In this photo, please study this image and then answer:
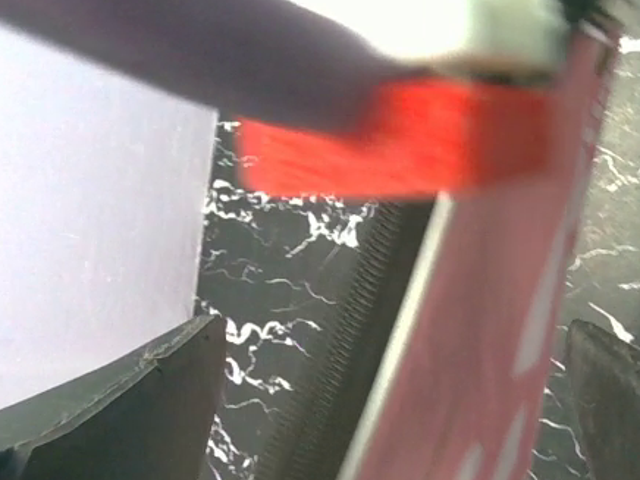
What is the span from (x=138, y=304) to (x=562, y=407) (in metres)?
0.470

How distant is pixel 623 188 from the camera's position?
0.369m

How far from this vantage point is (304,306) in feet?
1.938

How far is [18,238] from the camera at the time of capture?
623mm

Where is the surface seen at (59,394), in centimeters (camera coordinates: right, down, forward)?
(-3.9, 2.3, 10.1)

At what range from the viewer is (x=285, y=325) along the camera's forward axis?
0.609 m

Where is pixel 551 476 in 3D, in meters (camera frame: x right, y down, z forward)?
(0.148, 0.152, 0.388)

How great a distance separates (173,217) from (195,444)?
1.986 feet

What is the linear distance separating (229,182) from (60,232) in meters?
0.171

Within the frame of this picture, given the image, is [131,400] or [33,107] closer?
[131,400]

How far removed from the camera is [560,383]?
389 mm

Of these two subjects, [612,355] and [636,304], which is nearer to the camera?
[612,355]

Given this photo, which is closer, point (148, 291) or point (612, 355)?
point (612, 355)

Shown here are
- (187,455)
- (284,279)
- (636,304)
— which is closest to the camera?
(187,455)

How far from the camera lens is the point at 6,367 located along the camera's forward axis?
0.627 m

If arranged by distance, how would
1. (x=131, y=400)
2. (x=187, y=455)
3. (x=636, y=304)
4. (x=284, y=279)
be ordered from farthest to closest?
(x=284, y=279) → (x=636, y=304) → (x=187, y=455) → (x=131, y=400)

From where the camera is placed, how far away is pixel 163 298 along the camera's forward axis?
2.366 feet

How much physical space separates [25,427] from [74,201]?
602 millimetres

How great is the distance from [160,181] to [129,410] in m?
0.626

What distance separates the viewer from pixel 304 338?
587 millimetres

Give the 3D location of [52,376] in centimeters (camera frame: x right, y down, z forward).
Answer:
(-25.9, 13.4, 65.5)

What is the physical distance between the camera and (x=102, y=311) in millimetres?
680

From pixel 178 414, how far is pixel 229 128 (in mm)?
615
